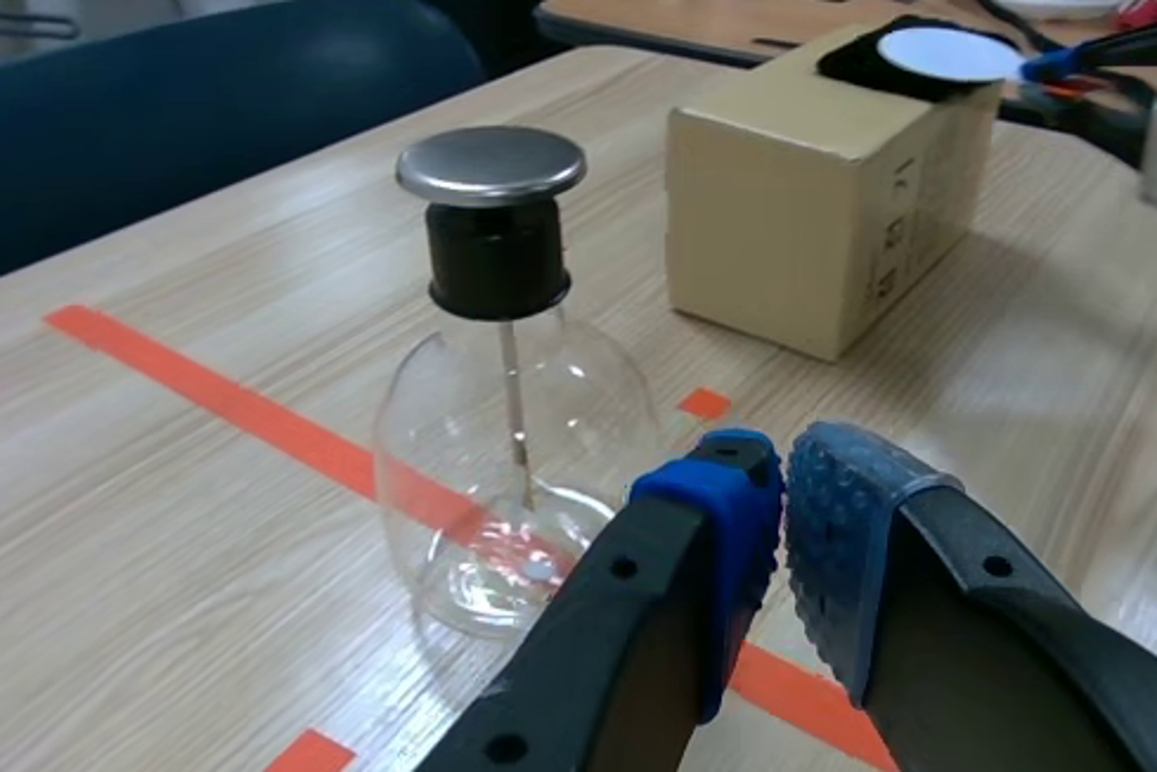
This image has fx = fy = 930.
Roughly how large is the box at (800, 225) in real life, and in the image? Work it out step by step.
Physical span ~ 17.2 cm
Endpoints: (762, 340), (866, 28)
Apparent span = sqrt((866 - 762)**2 + (340 - 28)**2) = 329 px
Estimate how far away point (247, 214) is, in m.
0.566
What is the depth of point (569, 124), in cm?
68.5
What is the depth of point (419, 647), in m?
0.310
